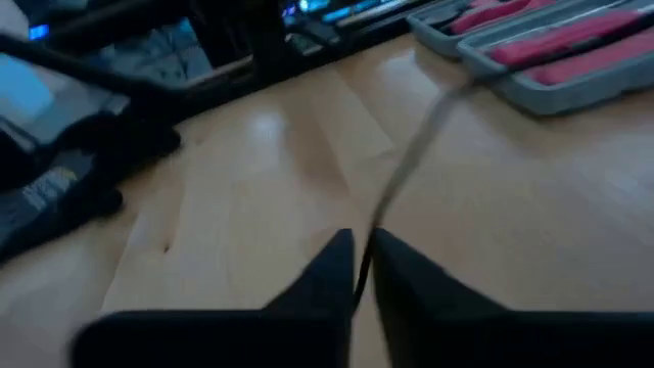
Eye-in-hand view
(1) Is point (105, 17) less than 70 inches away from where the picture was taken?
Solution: yes
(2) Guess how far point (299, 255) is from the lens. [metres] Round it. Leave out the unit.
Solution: 0.19
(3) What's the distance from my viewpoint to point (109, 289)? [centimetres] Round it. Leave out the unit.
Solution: 22
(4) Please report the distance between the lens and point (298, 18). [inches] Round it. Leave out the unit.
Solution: 17
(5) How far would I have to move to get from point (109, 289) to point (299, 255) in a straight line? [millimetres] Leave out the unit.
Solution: 134
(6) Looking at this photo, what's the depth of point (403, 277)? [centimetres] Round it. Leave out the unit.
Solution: 7
